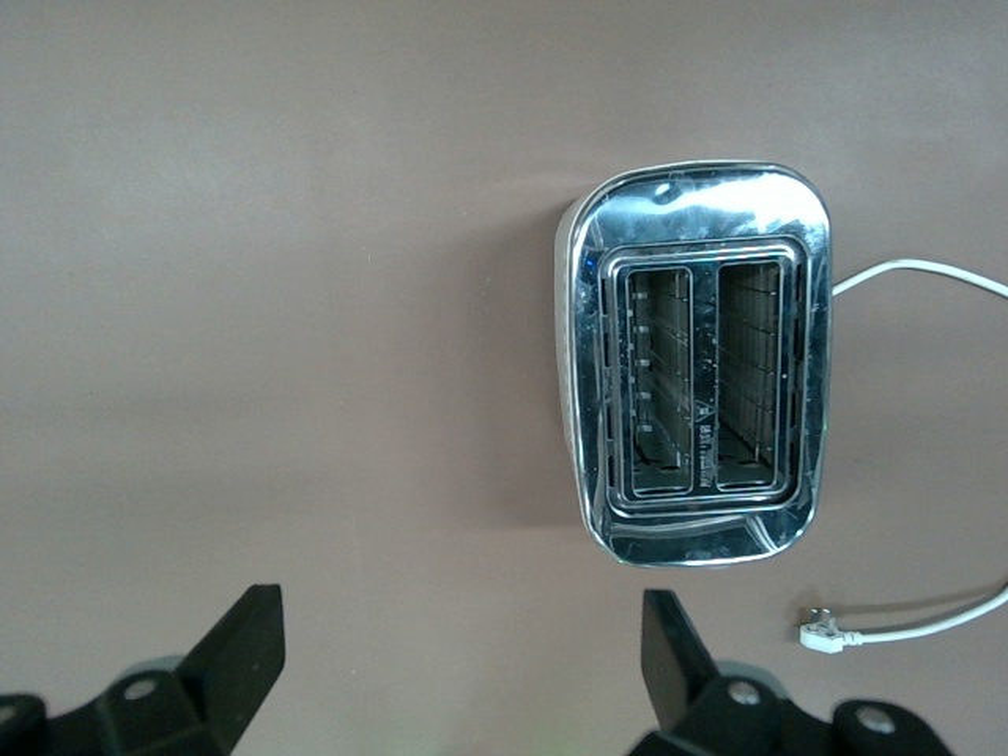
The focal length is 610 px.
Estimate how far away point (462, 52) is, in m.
0.487
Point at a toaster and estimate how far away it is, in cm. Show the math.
Pixel: (701, 402)
Endpoints: (692, 163), (692, 564)
Apparent span = 564 - 163 = 401 px
True span ≈ 24.6 cm
Distance = focal length * true span / apparent span = 610 * 24.6 / 401 = 37.4 cm
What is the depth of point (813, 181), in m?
0.505
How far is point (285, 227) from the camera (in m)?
0.521
